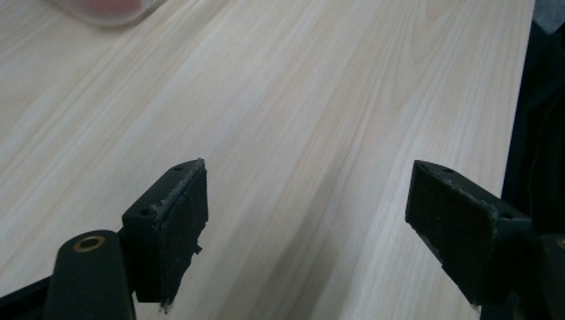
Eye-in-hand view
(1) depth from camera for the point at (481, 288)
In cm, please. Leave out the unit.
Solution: 6.5
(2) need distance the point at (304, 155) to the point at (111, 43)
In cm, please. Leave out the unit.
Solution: 12.6
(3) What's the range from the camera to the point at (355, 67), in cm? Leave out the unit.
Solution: 17.6
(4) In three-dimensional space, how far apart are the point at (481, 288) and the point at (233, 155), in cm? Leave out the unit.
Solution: 11.2
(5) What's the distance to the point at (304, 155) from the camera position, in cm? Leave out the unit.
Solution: 15.1
